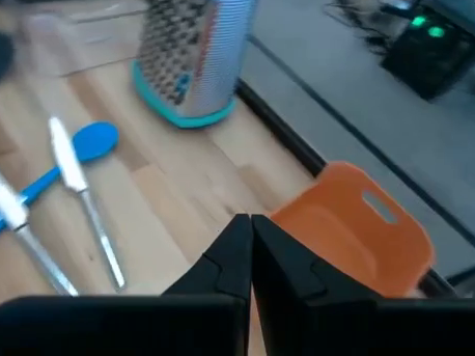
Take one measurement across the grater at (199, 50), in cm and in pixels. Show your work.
Physical size ≈ 13.7 cm
Edge pixels: (141, 40), (241, 58)
Apparent size = √((241 - 141)² + (58 - 40)²) = 102 px
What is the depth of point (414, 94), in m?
2.566
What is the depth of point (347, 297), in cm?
5.6
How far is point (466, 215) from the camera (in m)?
1.885
